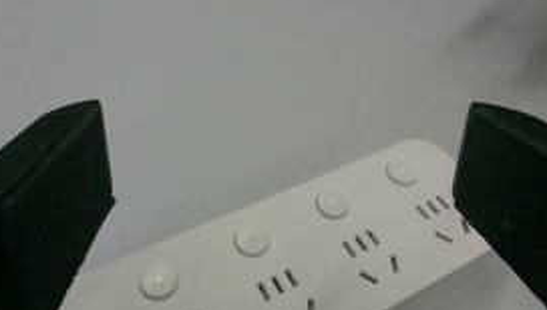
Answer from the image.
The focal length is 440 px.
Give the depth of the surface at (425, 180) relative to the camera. 8.7 inches.
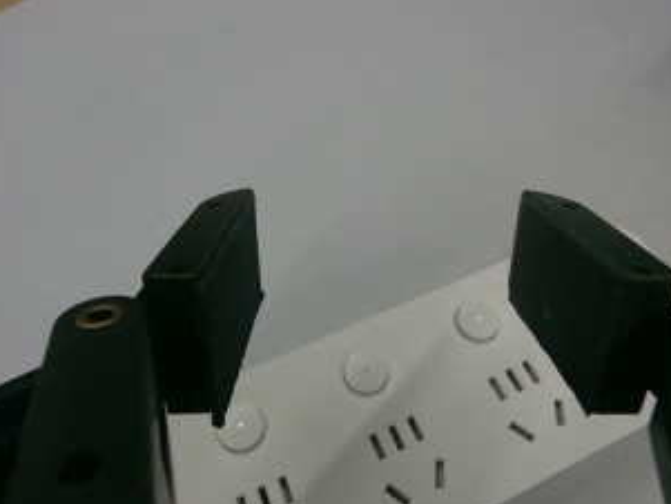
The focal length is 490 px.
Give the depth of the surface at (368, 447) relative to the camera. 5.8 inches.
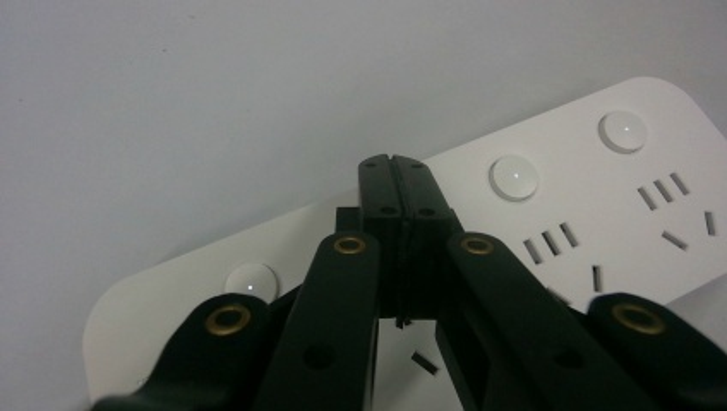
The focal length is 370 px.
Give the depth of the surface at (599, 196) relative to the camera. 4.5 inches.
